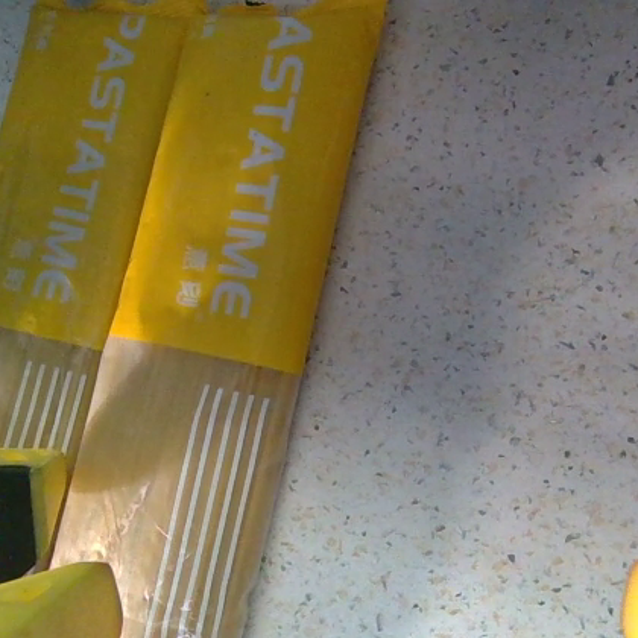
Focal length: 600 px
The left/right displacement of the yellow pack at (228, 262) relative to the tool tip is 2 in to the left.
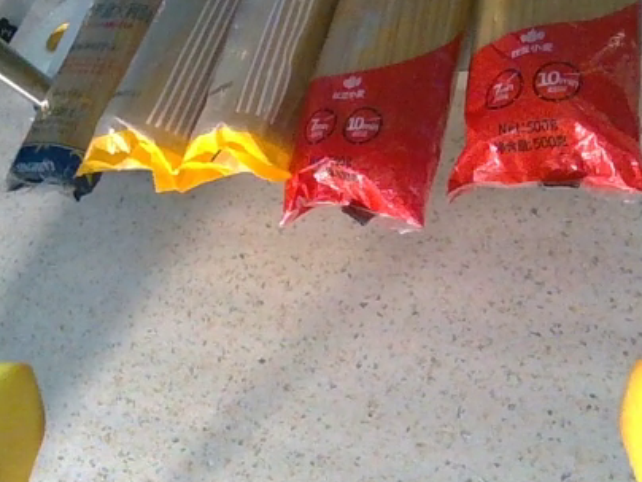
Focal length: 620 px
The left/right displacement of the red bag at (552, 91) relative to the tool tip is 4 in to the right.
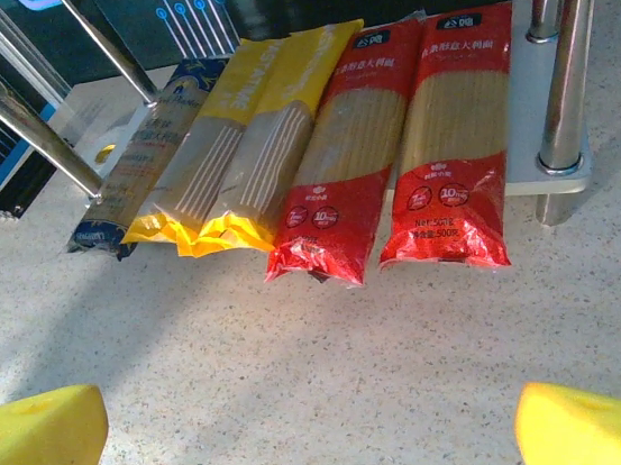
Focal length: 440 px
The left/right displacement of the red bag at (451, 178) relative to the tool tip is 4 in to the right.
